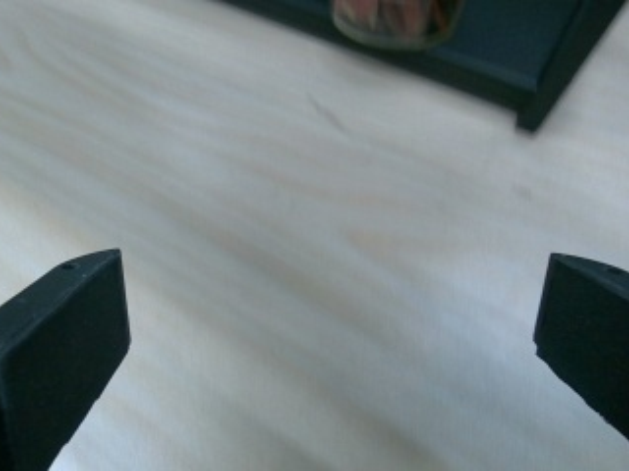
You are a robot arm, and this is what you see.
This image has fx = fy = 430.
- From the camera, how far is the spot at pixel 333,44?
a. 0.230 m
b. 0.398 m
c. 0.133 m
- a
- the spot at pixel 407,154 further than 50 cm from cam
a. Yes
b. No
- b
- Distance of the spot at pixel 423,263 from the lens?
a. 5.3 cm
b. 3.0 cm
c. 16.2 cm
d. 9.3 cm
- c
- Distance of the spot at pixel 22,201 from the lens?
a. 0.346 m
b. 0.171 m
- b
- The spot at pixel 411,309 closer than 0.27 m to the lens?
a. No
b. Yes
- b
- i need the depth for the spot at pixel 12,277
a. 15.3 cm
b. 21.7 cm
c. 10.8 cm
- a
